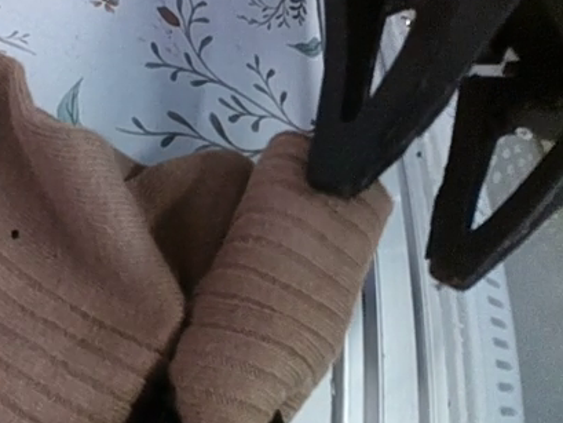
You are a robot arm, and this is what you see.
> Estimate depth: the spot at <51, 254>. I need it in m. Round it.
around 0.09 m
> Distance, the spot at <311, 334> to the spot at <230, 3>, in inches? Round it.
around 6 in
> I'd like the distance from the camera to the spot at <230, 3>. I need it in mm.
around 189 mm
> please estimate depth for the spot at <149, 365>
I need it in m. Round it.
around 0.08 m
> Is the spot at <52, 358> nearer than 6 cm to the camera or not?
no
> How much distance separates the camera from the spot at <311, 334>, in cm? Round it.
around 9 cm
